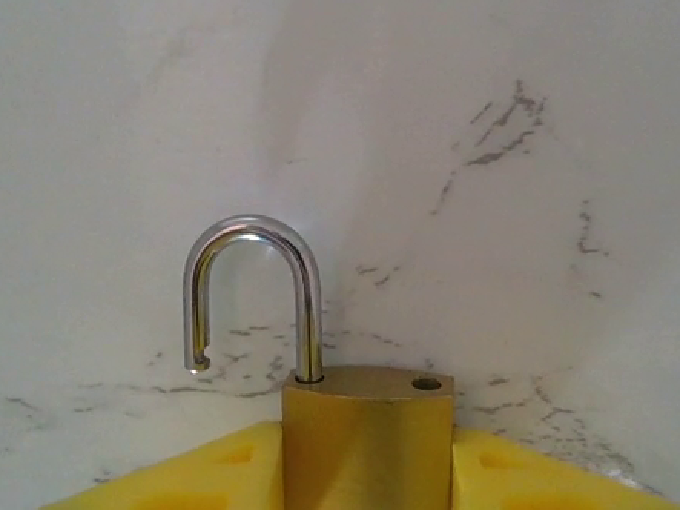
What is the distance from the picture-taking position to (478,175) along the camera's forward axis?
8.7cm

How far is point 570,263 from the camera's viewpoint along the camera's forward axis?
0.09 meters

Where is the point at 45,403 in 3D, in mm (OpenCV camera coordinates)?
(-49, 25, 104)

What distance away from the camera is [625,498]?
0.226ft

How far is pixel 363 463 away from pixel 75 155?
64 millimetres

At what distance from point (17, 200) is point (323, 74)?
5.3cm

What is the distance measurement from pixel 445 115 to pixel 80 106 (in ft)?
0.18

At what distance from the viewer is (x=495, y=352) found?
0.300 ft

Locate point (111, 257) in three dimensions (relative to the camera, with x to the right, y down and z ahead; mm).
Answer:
(-36, 0, 97)

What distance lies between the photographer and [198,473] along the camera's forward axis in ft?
0.25

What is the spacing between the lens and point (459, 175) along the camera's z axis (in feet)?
0.29

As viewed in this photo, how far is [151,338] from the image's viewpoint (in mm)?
99

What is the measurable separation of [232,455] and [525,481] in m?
0.04

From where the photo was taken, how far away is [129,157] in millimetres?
94

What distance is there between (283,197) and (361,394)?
0.03m

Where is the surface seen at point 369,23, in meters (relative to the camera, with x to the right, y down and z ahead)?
(0.004, -0.033, 0.085)

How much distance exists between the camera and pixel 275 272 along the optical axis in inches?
3.69

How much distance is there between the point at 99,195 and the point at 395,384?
54mm
